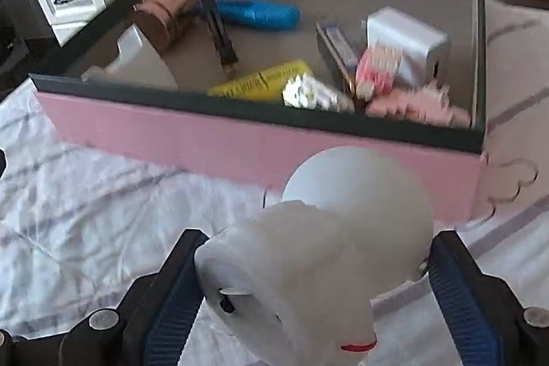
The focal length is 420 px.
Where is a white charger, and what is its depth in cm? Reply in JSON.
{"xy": [423, 45], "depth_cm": 22.2}
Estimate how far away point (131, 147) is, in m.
0.234
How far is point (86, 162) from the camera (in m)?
0.244
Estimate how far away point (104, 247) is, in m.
0.196
